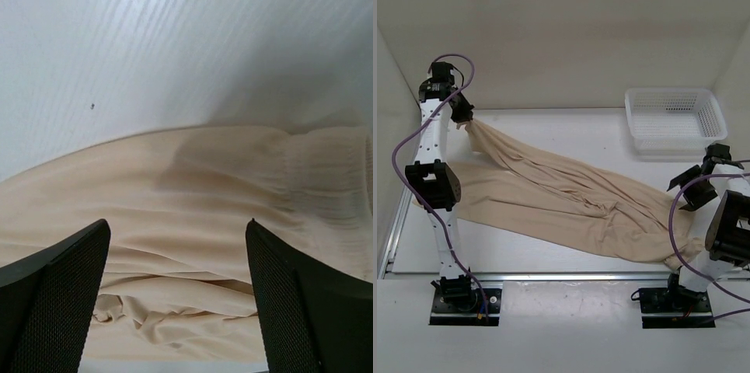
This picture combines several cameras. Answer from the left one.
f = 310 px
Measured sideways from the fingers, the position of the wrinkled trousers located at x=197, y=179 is 1.1 cm to the right.
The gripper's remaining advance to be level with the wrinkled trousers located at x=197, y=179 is 3.9 cm.
